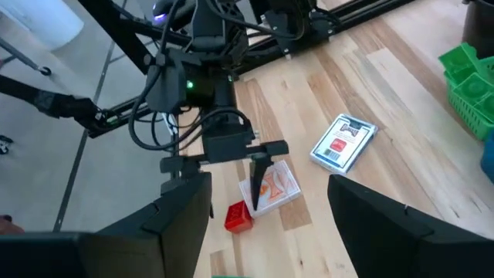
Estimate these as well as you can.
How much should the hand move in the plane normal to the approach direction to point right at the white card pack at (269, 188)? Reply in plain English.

The gripper should go 2.6 centimeters right and 16.8 centimeters down.

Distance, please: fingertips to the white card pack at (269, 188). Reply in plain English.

Estimated at 31.9 centimeters.

